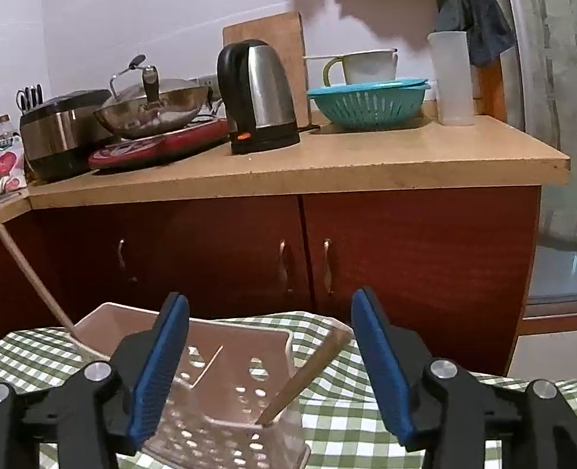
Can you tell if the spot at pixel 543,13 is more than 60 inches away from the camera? Nope
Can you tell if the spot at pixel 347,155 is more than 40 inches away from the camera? Nope
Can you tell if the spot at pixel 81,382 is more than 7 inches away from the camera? Nope
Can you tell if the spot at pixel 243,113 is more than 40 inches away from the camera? Nope
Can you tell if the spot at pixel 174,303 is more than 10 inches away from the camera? Nope
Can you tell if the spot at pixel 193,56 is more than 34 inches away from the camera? Yep
